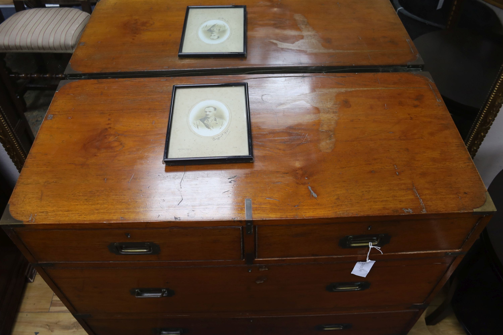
Operator: How wide must the gripper open to fit around the white auction tag at (365, 265)?
Robot: 0.038 m.
Operator: Which is bigger, really: the white auction tag at (365, 265) or the wooden chest drawer at (247, 288)?
Robot: The wooden chest drawer.
Operator: Looking at the framed photograph at (208, 124), how wide is it?
Robot: 0.210 m.
Operator: narrower than 0.1 m, the black picture frame at (210, 159)?
Robot: No.
Operator: Can you tell how far the framed photograph at (208, 124) is from the camera?
Robot: 1.172 m.
